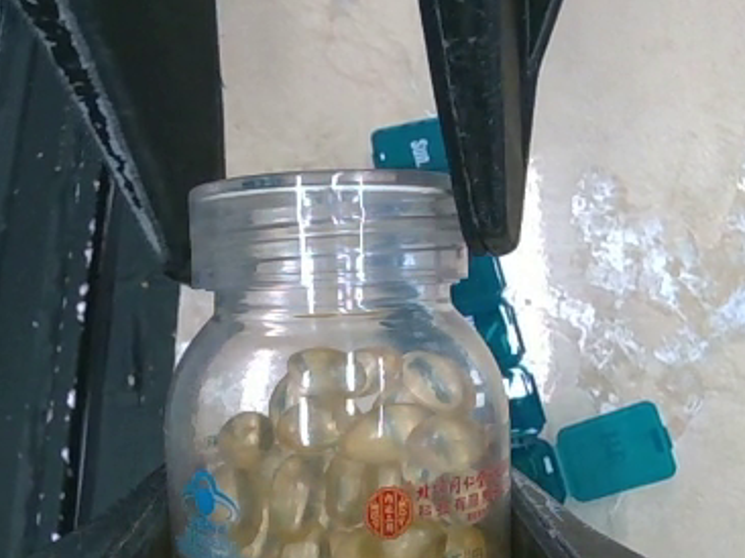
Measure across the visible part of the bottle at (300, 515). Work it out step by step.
True size ≈ 4.6 cm
Endpoints: (172, 517), (508, 513)
Apparent size = √((508 - 172)² + (517 - 513)²) = 336 px
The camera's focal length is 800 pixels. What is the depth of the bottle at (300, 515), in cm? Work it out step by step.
Distance = focal length × true size / apparent size = 800 × 4.6 / 336 = 11.0 cm
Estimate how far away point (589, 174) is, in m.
0.356
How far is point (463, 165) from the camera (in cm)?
10.2
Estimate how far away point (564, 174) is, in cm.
35.7
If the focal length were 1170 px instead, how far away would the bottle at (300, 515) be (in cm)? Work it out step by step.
Distance = focal length × true size / apparent size = 1170 × 4.6 / 336 = 16.0 cm
